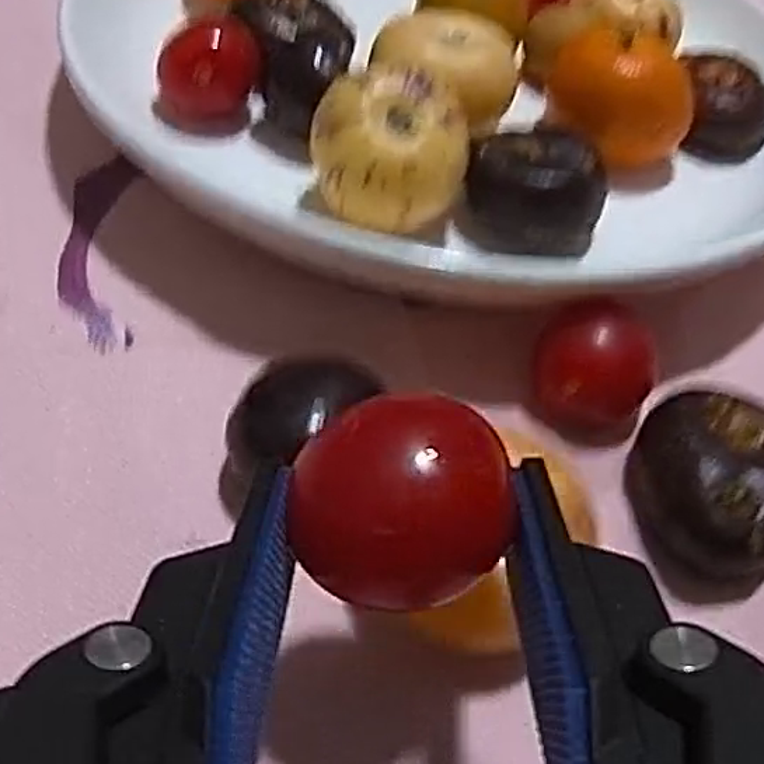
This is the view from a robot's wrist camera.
| the red tomato @ (401, 522) grasp width (metres) | 0.030 |
| the red tomato @ (401, 522) z distance from camera (metres) | 0.107 |
